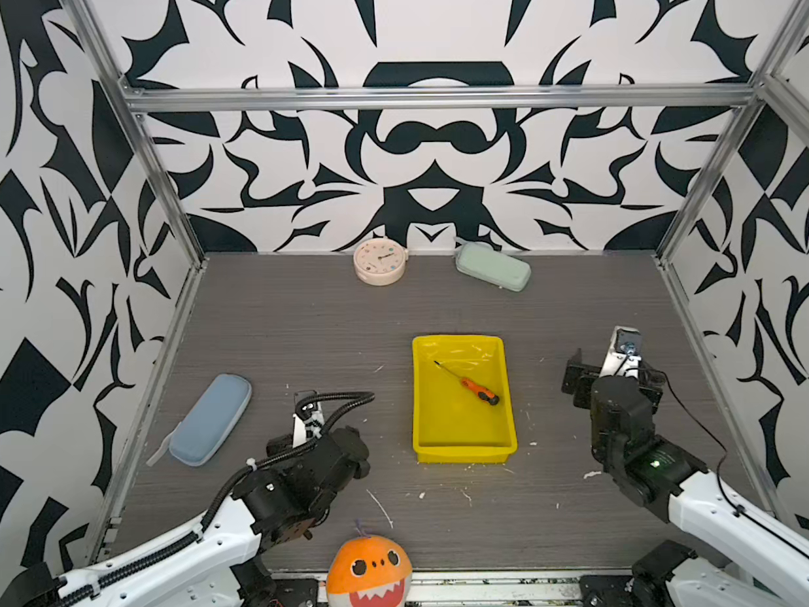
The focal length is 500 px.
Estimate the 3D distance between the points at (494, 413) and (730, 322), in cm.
54.1
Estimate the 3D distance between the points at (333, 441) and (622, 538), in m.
0.53
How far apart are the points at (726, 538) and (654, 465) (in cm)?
10.0
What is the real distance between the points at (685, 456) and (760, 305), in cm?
52.2
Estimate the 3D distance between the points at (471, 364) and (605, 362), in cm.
37.2
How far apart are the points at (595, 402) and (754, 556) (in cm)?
21.3
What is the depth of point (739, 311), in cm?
101.4
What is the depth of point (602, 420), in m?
0.63
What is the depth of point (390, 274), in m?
1.16
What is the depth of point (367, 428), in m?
0.95
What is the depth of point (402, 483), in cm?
88.1
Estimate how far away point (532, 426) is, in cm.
94.5
